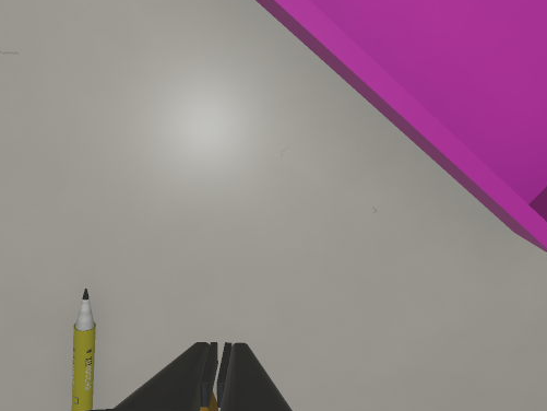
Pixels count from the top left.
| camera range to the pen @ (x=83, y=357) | 0.213 m |
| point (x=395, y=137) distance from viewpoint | 0.201 m |
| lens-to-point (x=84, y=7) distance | 0.176 m |
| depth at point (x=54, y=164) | 0.193 m |
